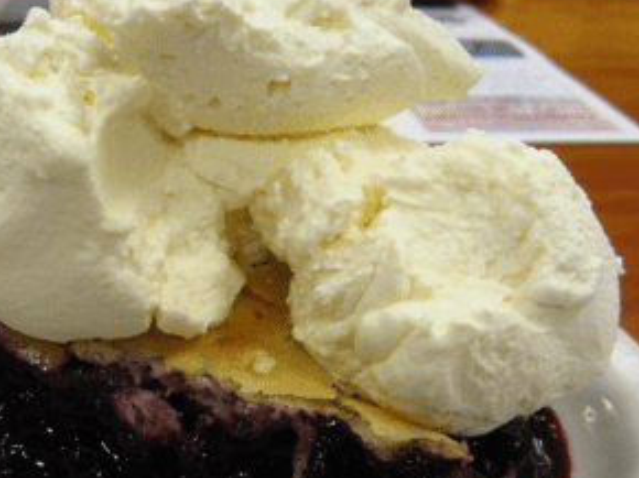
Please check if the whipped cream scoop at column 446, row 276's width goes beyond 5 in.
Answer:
No.
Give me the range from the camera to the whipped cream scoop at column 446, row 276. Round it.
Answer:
Approximately 8 in.
